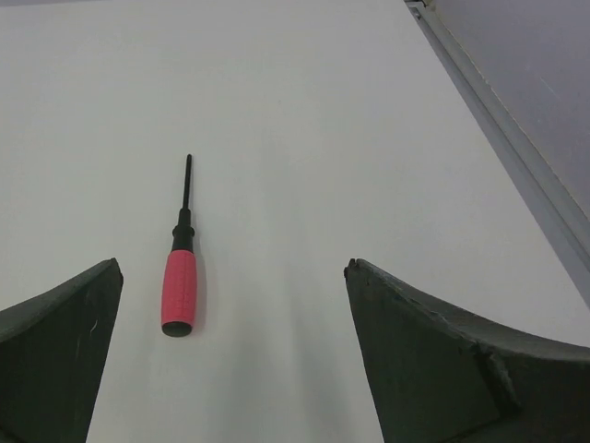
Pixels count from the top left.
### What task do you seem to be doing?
I seem to be about to pick up a screwdriver from a white table.

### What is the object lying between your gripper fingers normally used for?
Turning screws

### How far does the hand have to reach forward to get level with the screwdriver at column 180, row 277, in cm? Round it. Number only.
5

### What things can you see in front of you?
I can see a red and black screwdriver lying on a white tabletop, with two dark gripper fingers at the edges.

